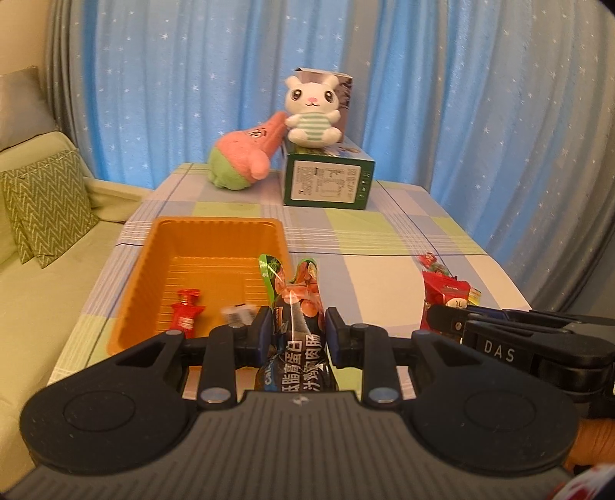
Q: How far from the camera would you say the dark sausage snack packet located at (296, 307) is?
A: 147 mm
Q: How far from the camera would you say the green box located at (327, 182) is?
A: 651 mm
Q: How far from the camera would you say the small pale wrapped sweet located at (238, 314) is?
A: 362 mm
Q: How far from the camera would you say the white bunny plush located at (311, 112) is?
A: 600 mm
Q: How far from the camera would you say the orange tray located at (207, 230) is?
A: 462 mm
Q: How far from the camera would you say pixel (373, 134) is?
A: 944 mm
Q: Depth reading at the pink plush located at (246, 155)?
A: 653 mm
